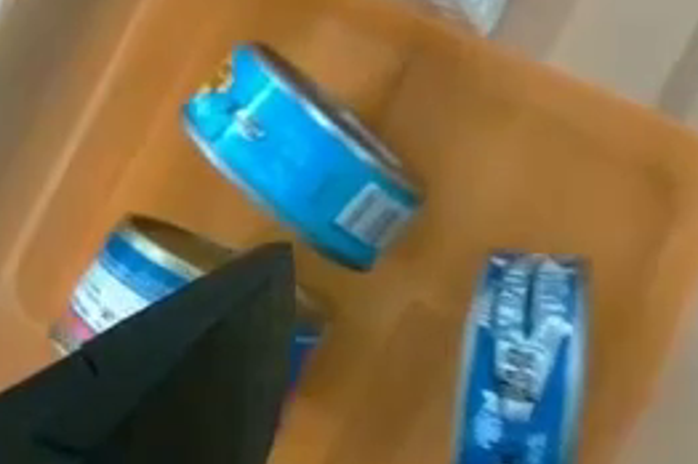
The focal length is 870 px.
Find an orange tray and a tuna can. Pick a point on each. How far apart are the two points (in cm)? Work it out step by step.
Orange tray: pixel (560, 169), depth ≈ 32.7 cm
Tuna can: pixel (281, 140), depth ≈ 25.8 cm
Gap across the image ≈ 9.3 cm
Depth gap = 32.7 − 25.8 = 6.9 cm
Distance = √(gap across the image² + depth gap²) = √(9.3² + 6.9²) = 11.6 cm
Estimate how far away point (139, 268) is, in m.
0.266
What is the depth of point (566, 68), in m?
0.331
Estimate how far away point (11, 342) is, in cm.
34.1
